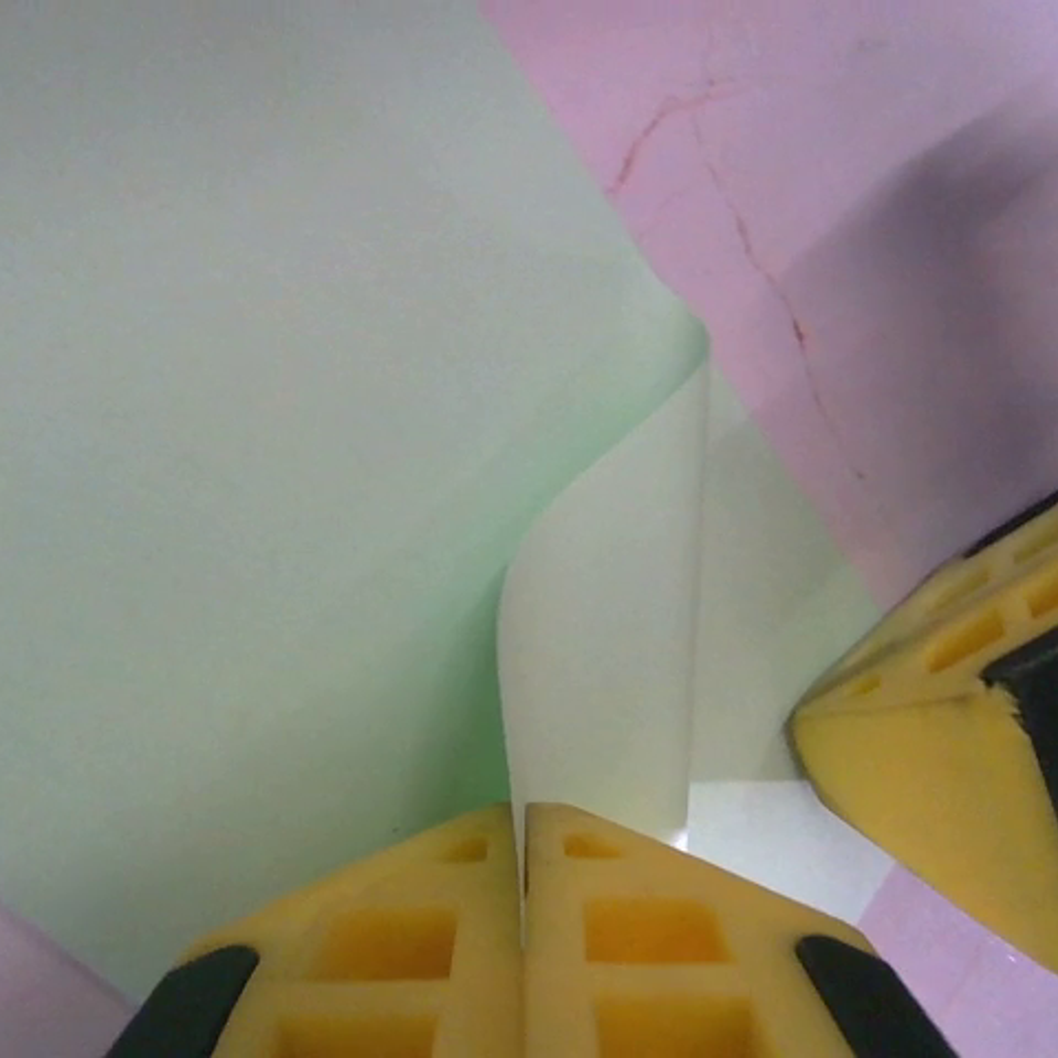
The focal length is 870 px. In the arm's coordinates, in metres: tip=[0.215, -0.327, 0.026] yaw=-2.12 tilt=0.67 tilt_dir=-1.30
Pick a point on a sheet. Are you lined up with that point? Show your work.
Sheet: at (137, 444)
Spot straight below the gripper: (488, 825)
Gap right in the image ≈ -0.038 m
Gap up in the image ≈ 0.043 m
Image right, in the arm's axes = (cos(yaw), sin(yaw)) = (cos(-2.12), sin(-2.12)) = (-0.522, -0.853)
Image up, in the arm's axes = (-sin(yaw), cos(yaw)) = (0.853, -0.522)
Move = gap right × image right + gap up × image up = -0.038 × (-0.522, -0.853) + 0.043 × (0.853, -0.522) = (0.057, 0.010) m
New position = tip + move = (0.215, -0.327) + (0.057, 0.010) = (0.272, -0.317) m
Length of the move = √(0.057² + 0.010²) = 0.058 m
Lined up (within 0.02 m)? 0.058 ≥ 0.02, so no
